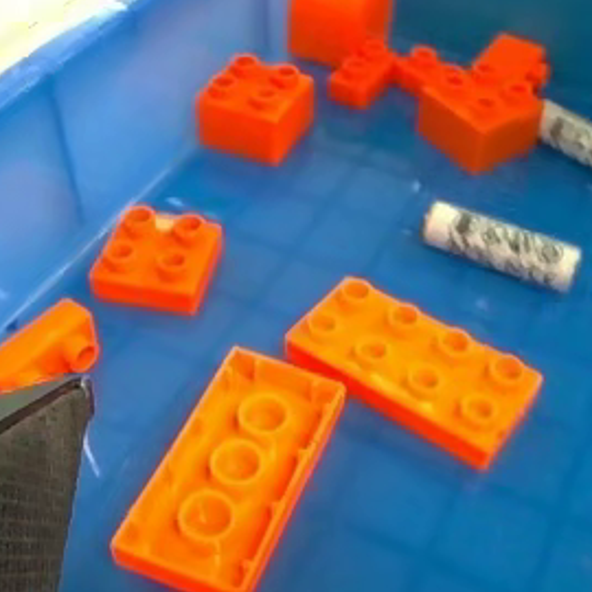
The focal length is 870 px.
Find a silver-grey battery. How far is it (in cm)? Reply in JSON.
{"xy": [507, 248], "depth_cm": 25.0}
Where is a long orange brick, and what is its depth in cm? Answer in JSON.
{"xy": [205, 525], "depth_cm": 18.6}
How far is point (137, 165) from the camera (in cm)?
26.8
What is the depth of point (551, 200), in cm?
28.4
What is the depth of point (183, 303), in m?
0.237
